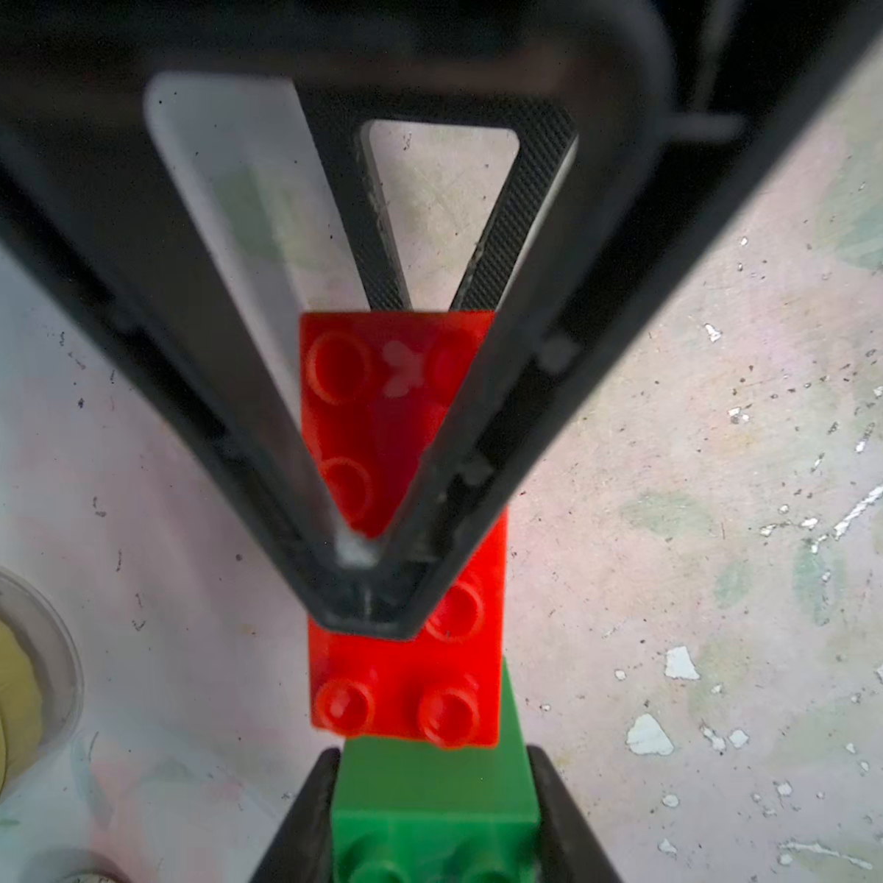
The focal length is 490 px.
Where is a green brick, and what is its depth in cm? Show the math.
Position in the image: (435, 814)
Edges: (338, 772), (530, 772)
Apparent size = 530 - 338 = 192 px
True size ≈ 3.0 cm
Distance from the camera = focal length * true size / apparent size = 490 * 3.0 / 192 = 7.7 cm
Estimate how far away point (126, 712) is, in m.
0.25
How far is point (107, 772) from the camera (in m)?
0.26
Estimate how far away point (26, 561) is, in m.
0.24
